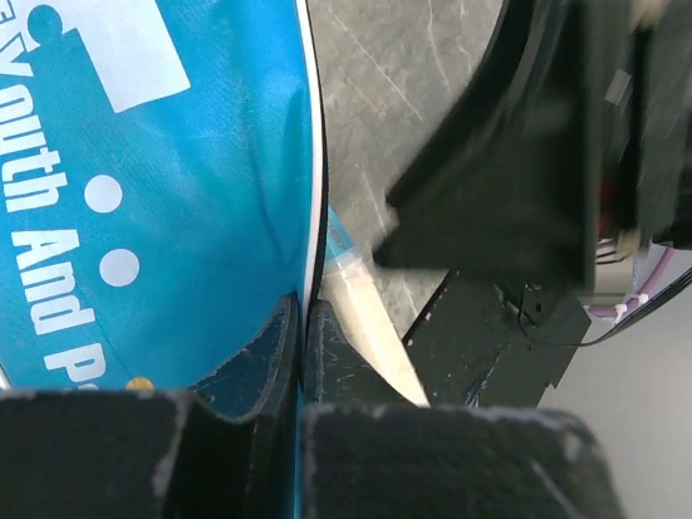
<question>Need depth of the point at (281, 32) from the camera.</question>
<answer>Depth: 148 millimetres.</answer>
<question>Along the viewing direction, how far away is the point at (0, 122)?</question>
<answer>That's 148 millimetres.</answer>
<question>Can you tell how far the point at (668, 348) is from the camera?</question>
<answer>The camera is 442 millimetres from the point at (668, 348).</answer>
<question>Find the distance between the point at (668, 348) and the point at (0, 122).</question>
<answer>~506 millimetres</answer>
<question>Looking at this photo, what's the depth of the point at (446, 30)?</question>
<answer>About 330 millimetres from the camera.</answer>
